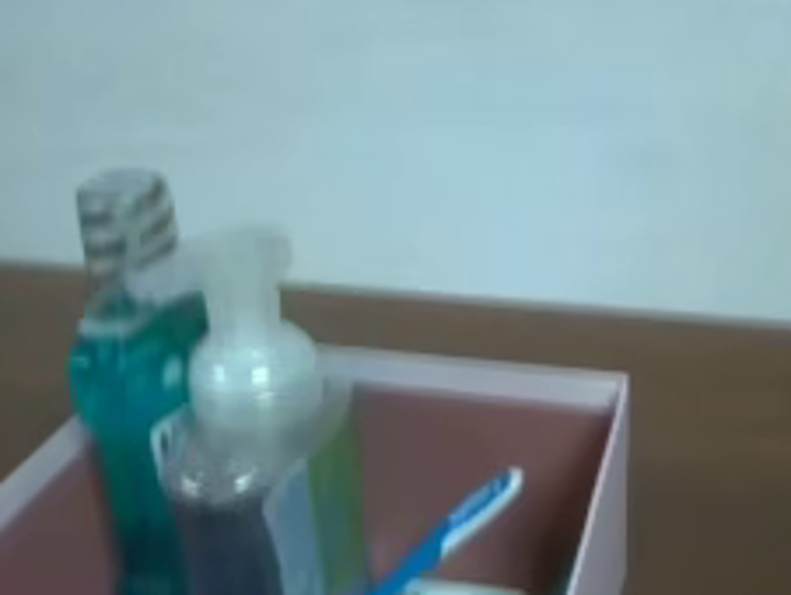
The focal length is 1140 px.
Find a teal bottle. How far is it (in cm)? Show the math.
Pixel: (138, 334)
Opposite edges: (74, 404), (182, 408)
Apparent size = sqrt((182 - 74)^2 + (408 - 404)^2) = 108 px
Physical size ≈ 3.6 cm
Distance = focal length * physical size / apparent size = 1140 * 3.6 / 108 = 38.0 cm
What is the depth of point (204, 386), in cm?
37.2
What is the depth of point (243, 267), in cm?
36.6
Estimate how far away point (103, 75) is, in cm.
71.7
